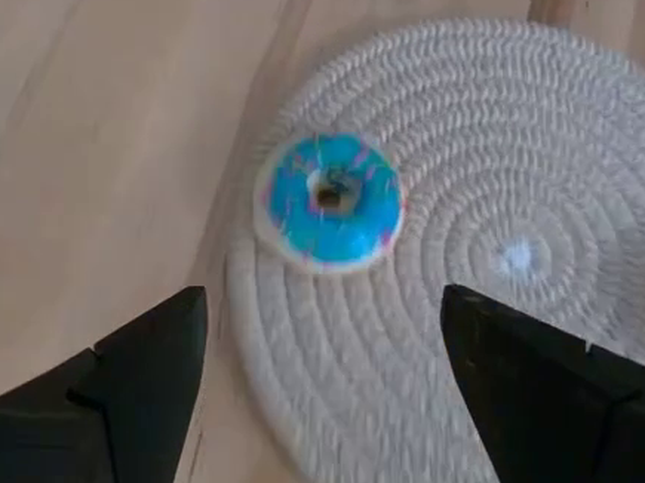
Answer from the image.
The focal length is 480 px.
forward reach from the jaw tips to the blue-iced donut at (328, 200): 1.9 in
